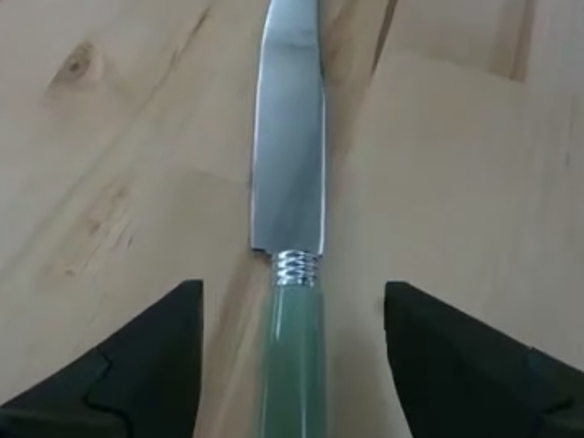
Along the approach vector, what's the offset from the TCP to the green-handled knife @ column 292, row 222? 2.8 centimeters
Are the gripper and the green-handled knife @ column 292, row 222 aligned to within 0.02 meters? Yes
